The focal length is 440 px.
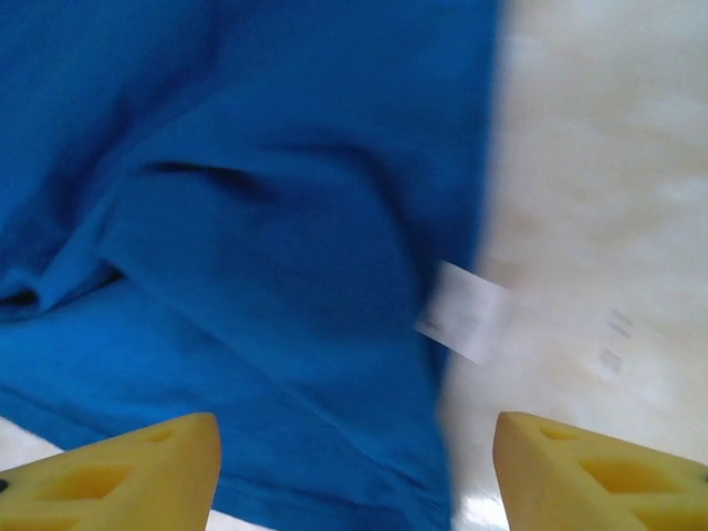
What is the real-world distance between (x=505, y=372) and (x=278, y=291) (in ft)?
0.321

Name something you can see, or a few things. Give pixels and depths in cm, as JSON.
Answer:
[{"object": "t-shirt", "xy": [243, 243], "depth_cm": 19.3}, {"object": "white care label", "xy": [465, 312], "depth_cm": 17.6}]

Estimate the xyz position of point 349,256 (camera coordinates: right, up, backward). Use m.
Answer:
(-0.002, 0.006, -0.181)

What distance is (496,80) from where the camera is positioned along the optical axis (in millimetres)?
175

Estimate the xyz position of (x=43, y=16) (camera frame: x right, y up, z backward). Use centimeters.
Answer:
(-15.5, 12.7, -21.5)

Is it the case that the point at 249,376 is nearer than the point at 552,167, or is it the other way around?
the point at 552,167

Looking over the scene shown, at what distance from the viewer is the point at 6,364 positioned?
0.243 m

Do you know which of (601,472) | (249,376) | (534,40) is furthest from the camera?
(249,376)

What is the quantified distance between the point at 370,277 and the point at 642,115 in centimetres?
11.8

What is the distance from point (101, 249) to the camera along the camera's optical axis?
19.9 centimetres

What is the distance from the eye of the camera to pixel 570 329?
0.163 metres

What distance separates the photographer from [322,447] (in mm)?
193

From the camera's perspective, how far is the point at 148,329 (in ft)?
0.699

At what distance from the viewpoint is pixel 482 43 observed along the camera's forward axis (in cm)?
17.5

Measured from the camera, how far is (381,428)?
0.178 meters

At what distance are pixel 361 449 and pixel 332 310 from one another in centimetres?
6.0

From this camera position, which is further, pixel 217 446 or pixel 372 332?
pixel 372 332

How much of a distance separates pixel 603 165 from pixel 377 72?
9.6 centimetres
